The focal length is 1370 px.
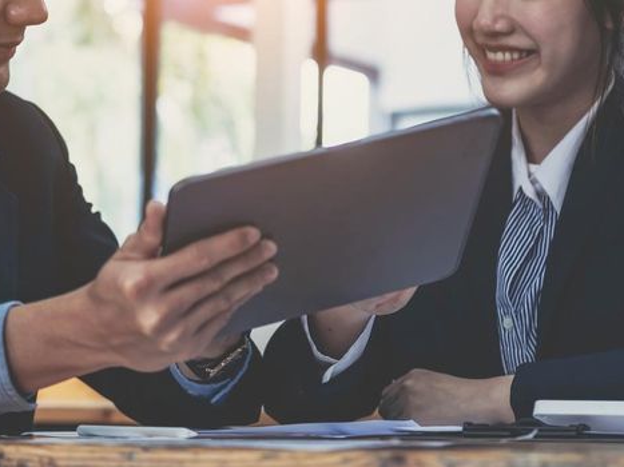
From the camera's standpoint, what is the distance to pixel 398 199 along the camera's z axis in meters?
1.08

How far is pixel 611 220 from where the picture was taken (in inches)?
67.1

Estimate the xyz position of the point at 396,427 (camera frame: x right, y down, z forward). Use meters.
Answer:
(0.08, 0.18, 1.28)

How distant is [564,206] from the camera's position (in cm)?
173

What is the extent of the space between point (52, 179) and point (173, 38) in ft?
17.2

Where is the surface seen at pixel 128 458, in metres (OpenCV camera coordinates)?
(-0.12, 0.14, 0.87)

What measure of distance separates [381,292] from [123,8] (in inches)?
225

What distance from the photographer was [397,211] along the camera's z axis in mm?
1090

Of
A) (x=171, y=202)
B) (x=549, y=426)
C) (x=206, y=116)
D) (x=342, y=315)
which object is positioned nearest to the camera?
(x=171, y=202)

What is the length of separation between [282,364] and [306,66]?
13.7 ft

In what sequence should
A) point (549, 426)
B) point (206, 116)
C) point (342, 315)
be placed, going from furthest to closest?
1. point (206, 116)
2. point (342, 315)
3. point (549, 426)

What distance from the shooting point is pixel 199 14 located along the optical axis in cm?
697

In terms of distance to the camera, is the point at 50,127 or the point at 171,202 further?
the point at 50,127

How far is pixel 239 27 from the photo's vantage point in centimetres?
698

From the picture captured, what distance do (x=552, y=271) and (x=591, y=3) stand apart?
0.35m

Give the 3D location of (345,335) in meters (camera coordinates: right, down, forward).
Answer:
(0.04, 0.12, 1.59)

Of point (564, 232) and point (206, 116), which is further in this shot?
point (206, 116)

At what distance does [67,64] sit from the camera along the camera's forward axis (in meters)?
6.61

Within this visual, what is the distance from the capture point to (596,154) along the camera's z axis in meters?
1.75

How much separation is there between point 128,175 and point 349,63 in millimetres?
1902

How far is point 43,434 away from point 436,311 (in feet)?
2.13

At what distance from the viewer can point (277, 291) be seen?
1122mm
